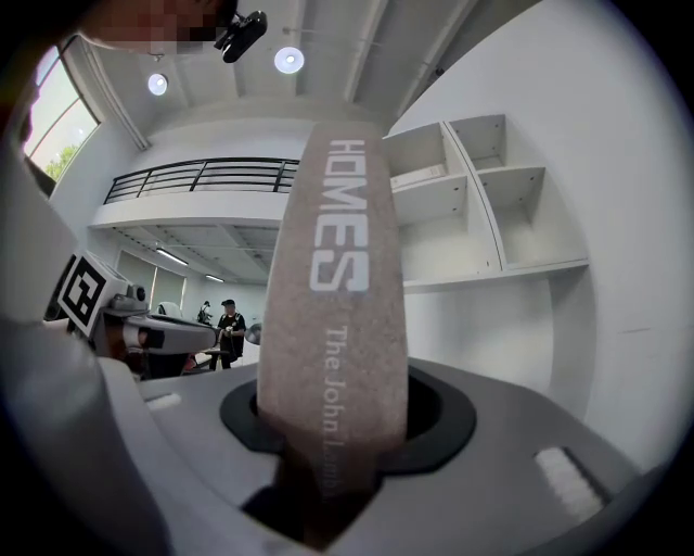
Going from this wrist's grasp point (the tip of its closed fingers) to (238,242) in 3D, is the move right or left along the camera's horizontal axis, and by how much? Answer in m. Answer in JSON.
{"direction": "left", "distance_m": 2.060}

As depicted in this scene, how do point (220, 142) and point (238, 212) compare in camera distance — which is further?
point (220, 142)

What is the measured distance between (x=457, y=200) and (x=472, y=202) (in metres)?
0.102

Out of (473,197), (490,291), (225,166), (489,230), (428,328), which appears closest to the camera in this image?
(489,230)

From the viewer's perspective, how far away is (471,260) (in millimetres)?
551

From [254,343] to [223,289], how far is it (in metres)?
5.806

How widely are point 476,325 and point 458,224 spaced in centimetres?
58.4

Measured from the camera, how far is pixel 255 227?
8.089 ft

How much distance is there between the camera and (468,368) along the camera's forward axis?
29.44 inches

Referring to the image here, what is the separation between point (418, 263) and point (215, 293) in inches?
272.54

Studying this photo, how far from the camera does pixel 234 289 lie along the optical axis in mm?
5295

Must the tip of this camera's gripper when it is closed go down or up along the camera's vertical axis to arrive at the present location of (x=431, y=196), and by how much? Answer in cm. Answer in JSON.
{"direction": "up", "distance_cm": 33.3}

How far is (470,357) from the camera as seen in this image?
2.493 feet

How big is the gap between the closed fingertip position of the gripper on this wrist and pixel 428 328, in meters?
1.228

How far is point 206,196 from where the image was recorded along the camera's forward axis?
1833 mm

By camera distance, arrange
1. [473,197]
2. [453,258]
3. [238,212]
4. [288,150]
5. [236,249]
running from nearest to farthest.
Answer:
[473,197]
[453,258]
[238,212]
[288,150]
[236,249]

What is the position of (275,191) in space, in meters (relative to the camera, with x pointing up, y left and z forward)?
(1.327, 1.161, 2.320)

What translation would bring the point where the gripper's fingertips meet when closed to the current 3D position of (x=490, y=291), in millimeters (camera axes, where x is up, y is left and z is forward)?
(-34, -751, 594)

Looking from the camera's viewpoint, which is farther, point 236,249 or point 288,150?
point 236,249

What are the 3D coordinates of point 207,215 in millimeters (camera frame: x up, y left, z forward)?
(846, 2011, 1829)

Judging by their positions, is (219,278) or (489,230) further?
(219,278)

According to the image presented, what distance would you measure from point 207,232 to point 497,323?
3.862 metres

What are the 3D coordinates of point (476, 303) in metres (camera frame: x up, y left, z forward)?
(-0.162, -0.724, 0.785)

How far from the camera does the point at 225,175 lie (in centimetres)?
218.0

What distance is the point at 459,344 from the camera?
2.812 ft

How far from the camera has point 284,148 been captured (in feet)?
8.398

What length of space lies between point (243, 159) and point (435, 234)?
336.9 centimetres
